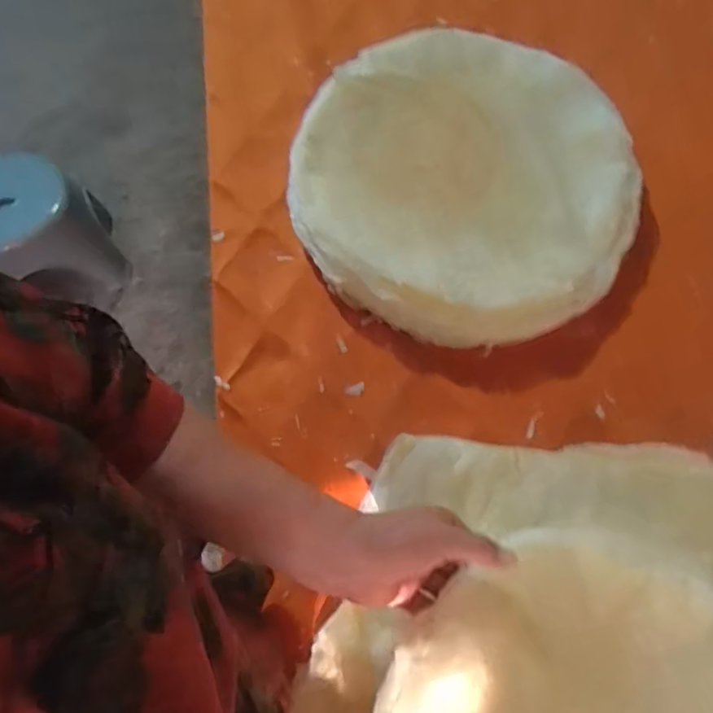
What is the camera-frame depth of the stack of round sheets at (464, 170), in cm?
65.3
